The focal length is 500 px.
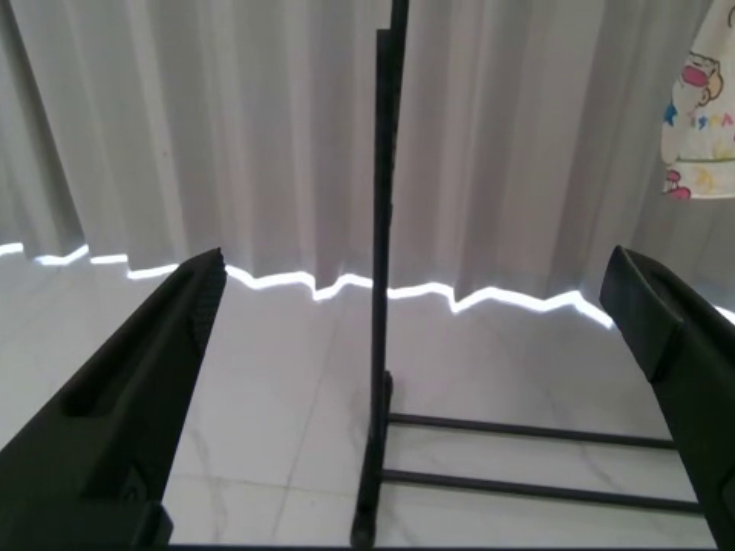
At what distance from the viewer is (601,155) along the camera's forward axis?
49.65 inches

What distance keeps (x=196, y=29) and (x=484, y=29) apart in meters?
0.680

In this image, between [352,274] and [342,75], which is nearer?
[342,75]

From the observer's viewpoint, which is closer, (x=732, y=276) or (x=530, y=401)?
(x=530, y=401)

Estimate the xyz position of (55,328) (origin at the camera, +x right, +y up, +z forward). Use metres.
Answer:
(-0.774, -0.131, 1.234)

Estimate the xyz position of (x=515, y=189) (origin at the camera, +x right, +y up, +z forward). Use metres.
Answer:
(0.391, 0.229, 1.314)

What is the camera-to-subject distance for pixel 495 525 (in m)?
0.840

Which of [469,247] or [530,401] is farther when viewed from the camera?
[469,247]

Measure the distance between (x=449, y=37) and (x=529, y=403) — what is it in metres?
0.854

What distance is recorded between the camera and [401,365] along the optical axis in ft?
3.869

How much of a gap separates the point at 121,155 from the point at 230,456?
2.904ft

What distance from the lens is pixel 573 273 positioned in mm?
1425

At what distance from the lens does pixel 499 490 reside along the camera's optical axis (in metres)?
0.893

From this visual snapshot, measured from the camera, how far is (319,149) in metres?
1.300

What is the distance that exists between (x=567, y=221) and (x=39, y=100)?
1.451 meters

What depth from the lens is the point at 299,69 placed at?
121.1 cm

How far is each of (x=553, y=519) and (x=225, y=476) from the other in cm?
58.7

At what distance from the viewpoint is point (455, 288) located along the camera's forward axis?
1407 mm

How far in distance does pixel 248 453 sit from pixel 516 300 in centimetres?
84.1

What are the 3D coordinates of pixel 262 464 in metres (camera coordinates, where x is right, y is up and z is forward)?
(-0.198, -0.357, 0.935)

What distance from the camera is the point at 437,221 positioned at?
54.20 inches
